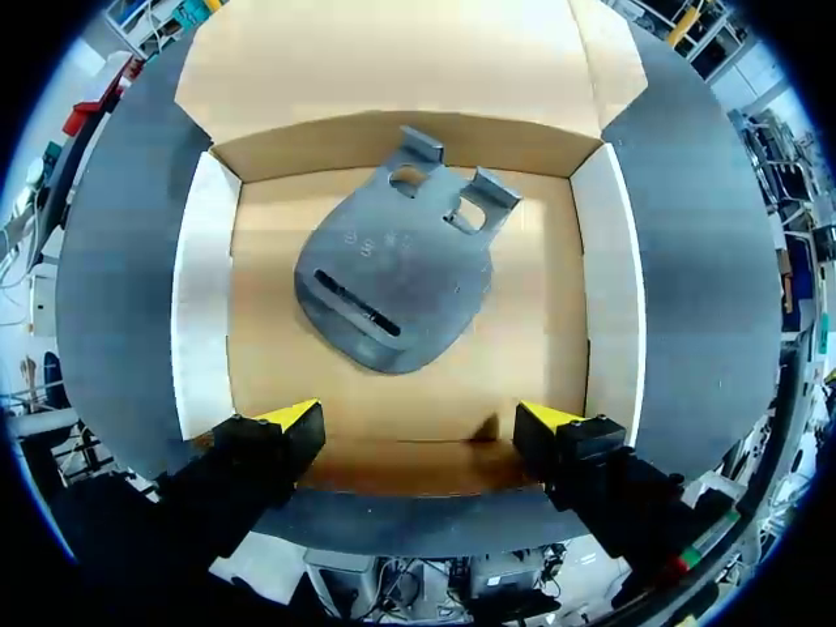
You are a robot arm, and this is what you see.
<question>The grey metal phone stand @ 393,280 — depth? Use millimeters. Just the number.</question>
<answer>101</answer>
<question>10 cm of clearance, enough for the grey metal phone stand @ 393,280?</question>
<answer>Yes.</answer>
